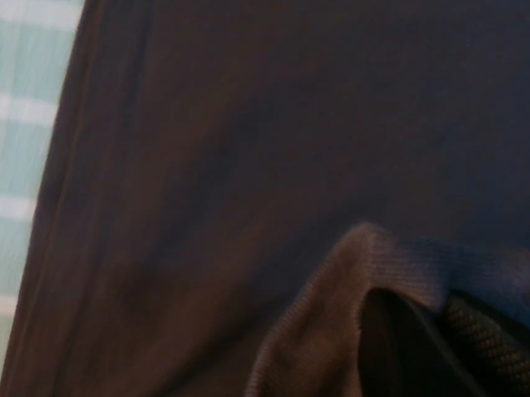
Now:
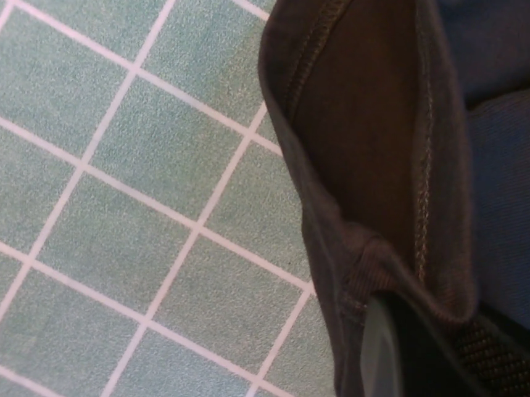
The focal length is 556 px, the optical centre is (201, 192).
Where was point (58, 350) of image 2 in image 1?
out of view
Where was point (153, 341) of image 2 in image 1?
out of view
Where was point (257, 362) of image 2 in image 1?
out of view
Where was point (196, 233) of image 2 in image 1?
out of view
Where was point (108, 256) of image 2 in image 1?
out of view
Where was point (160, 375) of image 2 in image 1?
out of view
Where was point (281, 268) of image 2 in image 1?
out of view
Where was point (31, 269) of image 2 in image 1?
out of view
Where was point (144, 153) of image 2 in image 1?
out of view
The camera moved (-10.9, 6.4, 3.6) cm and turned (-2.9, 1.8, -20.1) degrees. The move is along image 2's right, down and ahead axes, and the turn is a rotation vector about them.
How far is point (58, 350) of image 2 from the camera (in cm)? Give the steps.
Same point in image 1: out of view, so can't triangulate
Depth by eye ≈ 20.3 cm
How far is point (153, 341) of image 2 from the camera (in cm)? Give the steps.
Same point in image 1: out of view, so can't triangulate
Depth by eye ≈ 20.5 cm
